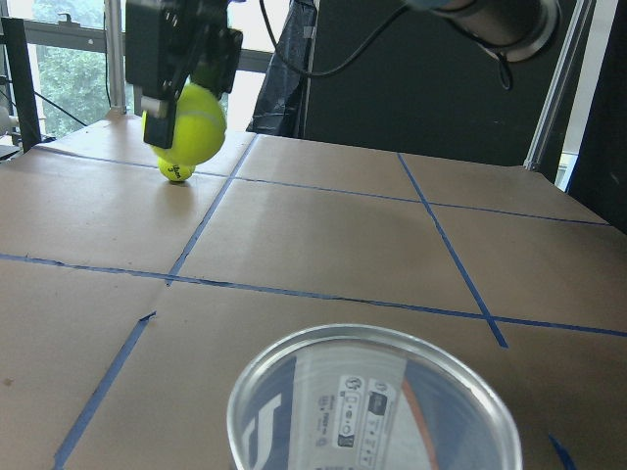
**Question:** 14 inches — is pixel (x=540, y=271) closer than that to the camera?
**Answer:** No.

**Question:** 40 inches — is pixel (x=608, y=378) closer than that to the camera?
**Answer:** Yes.

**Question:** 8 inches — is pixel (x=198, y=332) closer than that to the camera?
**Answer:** No.

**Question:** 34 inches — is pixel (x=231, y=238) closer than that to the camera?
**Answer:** Yes.

